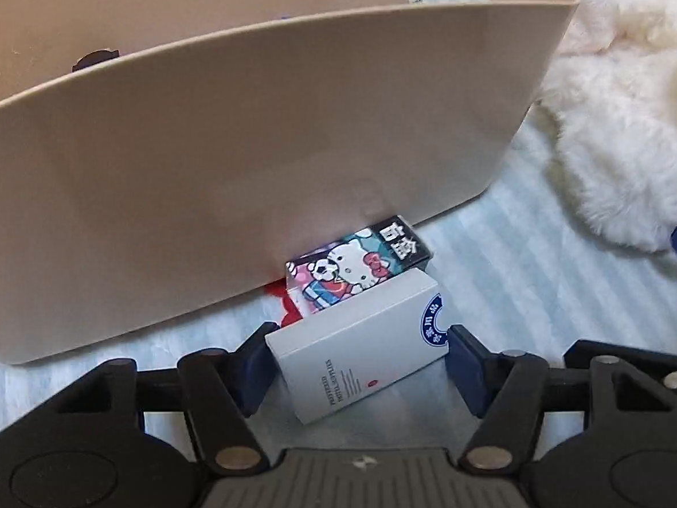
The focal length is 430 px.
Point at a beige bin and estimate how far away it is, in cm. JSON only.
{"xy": [180, 156], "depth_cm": 9.1}
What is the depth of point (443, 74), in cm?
11.7
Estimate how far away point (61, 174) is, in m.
0.07
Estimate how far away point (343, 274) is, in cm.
15.0
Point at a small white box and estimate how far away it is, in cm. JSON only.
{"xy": [357, 362], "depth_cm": 12.8}
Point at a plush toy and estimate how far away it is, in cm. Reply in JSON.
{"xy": [668, 109], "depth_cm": 18.0}
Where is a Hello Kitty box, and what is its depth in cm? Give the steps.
Location: (357, 268)
Endpoints: (290, 293), (415, 235)
Span in the image = √((415 - 290)² + (293 - 235)²) = 138 px
Real span ≈ 5.2 cm
Depth = focal length × real span / span in the image = 430 × 5.2 / 138 = 16.2 cm
